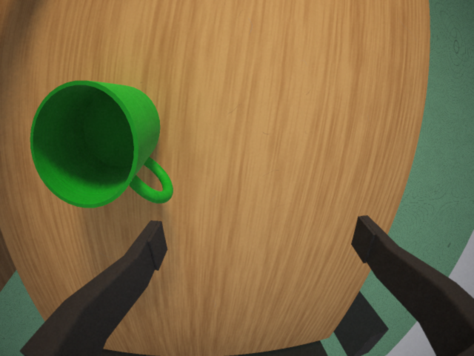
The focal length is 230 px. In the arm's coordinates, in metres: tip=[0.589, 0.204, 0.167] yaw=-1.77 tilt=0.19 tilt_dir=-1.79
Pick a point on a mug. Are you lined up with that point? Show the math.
Mug: pixel (97, 143)
Spot straight below the gripper: (224, 157)
Error right in the image ≈ -0.139 m
Error up in the image ≈ 0.029 m
Image right, in the arm's axes = (cos(yaw), sin(yaw)) = (cos(-1.77), sin(-1.77)) = (-0.198, -0.980)
Image up, in the arm's axes = (-sin(yaw), cos(yaw)) = (0.980, -0.198)
Move = error right * image right + error up * image up = -0.139 * (-0.198, -0.980) + 0.029 * (0.980, -0.198) = (0.056, 0.130) m
New position = tip + move = (0.589, 0.204) + (0.056, 0.130) = (0.645, 0.334) m
Length of the move = sqrt(0.056^2 + 0.130^2) = 0.142 m
Lined up (within 0.02 m)? 0.142 >= 0.02, so no
